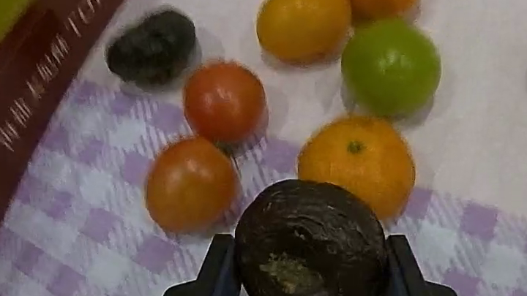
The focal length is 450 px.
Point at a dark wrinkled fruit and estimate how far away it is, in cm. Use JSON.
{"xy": [309, 247], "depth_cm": 10.2}
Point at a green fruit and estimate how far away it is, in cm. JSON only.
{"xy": [391, 66], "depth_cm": 15.0}
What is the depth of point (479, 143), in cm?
16.5
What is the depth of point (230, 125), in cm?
15.5
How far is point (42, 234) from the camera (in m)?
0.157
